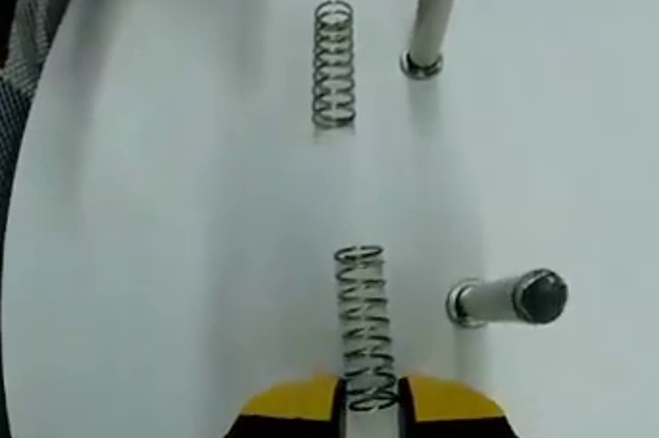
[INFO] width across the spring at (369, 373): 15 millimetres
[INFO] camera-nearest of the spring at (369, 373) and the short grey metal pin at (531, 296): the short grey metal pin
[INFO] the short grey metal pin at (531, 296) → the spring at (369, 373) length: 67 millimetres
